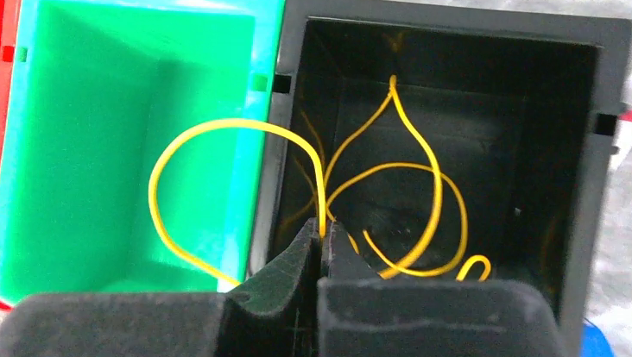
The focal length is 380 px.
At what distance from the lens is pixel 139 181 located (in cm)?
24.3

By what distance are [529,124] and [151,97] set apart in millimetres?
217

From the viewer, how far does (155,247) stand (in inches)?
9.51

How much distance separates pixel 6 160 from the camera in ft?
0.562

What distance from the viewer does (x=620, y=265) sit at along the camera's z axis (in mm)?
180

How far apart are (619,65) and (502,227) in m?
0.099

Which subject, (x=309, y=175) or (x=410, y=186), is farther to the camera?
(x=410, y=186)

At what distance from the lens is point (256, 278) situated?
8.8 centimetres

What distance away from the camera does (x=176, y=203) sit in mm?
240

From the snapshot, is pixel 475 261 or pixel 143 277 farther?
pixel 143 277

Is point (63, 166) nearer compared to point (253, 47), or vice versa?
point (253, 47)

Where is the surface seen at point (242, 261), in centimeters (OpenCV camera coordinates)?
(-2.8, 3.1, 14.3)

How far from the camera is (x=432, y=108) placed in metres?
0.200

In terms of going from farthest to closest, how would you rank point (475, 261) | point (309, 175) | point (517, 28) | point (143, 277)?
point (143, 277)
point (475, 261)
point (309, 175)
point (517, 28)

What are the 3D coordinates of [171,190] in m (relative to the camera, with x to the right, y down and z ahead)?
(-0.090, 0.007, 0.241)

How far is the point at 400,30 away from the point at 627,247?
163 millimetres

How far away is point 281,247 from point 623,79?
0.134 m

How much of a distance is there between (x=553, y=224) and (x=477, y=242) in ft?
0.208

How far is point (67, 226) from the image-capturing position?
19.8cm

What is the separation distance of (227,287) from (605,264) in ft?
0.612

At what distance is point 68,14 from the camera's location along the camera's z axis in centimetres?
17.7

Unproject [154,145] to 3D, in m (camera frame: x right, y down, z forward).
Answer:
(-0.101, -0.021, 0.242)

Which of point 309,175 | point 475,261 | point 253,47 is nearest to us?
point 253,47
